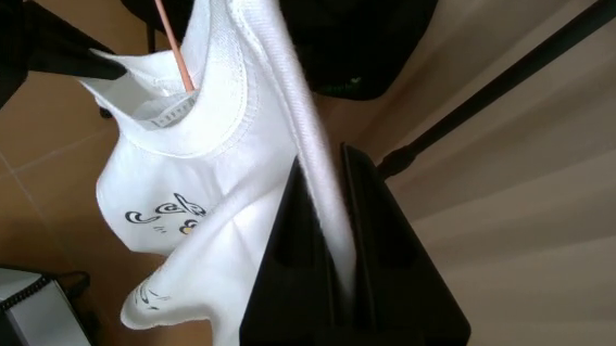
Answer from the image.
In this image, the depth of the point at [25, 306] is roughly 36.2 inches.
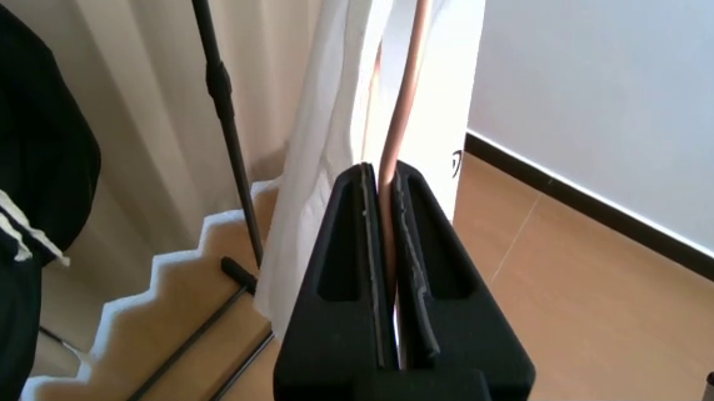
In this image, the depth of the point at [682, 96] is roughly 39.7 inches.
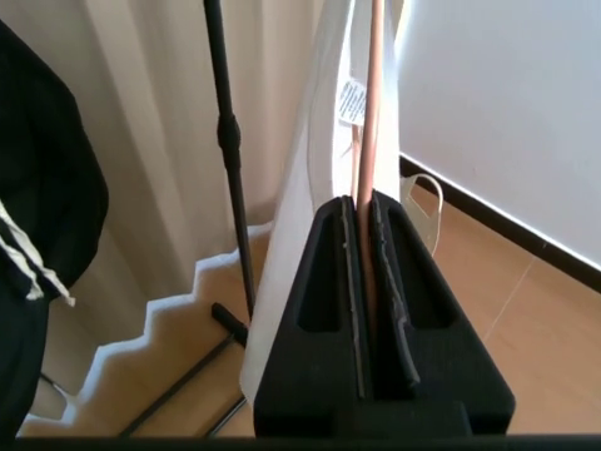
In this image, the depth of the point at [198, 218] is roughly 45.0 inches.
